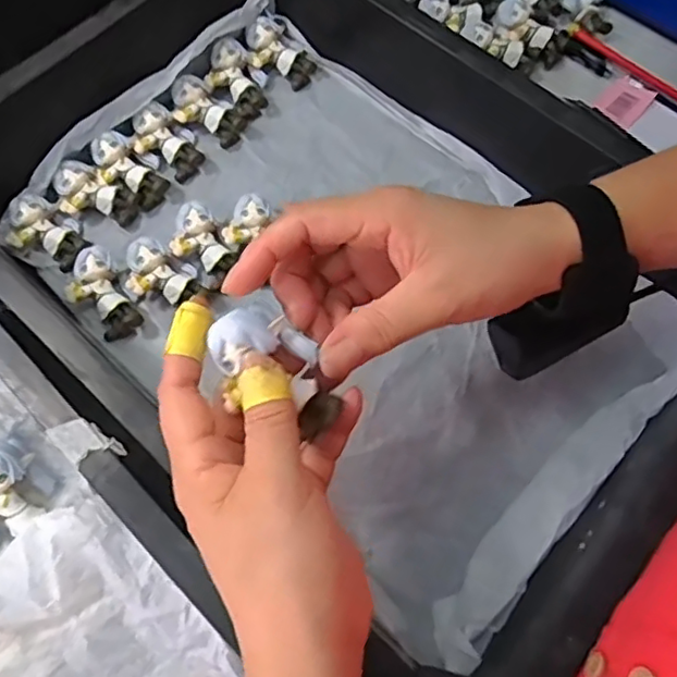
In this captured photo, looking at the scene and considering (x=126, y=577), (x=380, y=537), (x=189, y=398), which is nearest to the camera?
(x=189, y=398)

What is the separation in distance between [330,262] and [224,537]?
132 millimetres

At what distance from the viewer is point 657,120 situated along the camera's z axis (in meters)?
0.462

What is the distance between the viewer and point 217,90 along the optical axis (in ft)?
1.603

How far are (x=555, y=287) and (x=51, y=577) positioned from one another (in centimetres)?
26.7

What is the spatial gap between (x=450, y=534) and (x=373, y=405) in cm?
8.7

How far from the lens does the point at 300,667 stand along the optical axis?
213 mm

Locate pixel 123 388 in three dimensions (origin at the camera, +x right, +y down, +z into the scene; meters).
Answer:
(-0.106, 0.024, 0.322)

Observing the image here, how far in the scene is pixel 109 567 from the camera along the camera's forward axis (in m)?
0.310

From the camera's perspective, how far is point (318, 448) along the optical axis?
284 millimetres

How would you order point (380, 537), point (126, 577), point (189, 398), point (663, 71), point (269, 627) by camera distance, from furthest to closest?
1. point (663, 71)
2. point (380, 537)
3. point (126, 577)
4. point (189, 398)
5. point (269, 627)

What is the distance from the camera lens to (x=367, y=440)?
1.278 feet

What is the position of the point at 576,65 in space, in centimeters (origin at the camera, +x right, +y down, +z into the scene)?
(18.8, -21.6, 49.9)

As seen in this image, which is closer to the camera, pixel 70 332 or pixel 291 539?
pixel 291 539

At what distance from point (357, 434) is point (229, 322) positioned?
0.155 meters

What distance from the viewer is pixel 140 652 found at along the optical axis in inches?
12.51

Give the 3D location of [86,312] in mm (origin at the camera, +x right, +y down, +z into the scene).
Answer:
(-165, -17, 423)

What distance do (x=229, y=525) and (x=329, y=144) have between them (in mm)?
335

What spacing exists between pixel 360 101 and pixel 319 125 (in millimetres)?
38

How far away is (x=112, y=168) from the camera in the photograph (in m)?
0.448

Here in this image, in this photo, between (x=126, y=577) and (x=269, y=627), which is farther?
(x=126, y=577)

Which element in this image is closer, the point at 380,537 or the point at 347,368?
the point at 347,368

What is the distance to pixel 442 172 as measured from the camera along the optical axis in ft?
1.528
